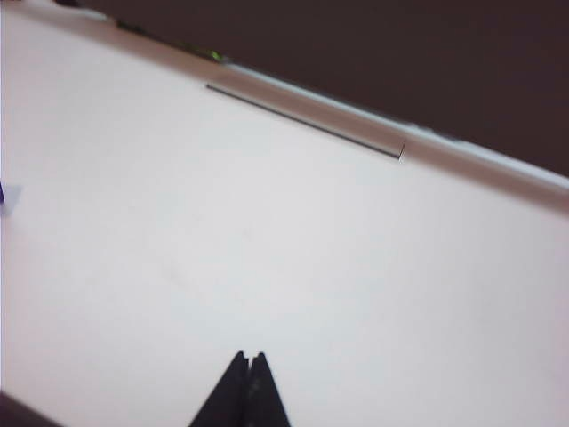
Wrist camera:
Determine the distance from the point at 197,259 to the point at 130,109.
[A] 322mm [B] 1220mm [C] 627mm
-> [A] 322mm
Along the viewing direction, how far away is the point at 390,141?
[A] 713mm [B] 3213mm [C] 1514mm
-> [A] 713mm
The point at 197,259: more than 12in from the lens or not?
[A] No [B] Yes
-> [B] Yes
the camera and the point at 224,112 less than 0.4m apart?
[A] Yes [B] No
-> [B] No
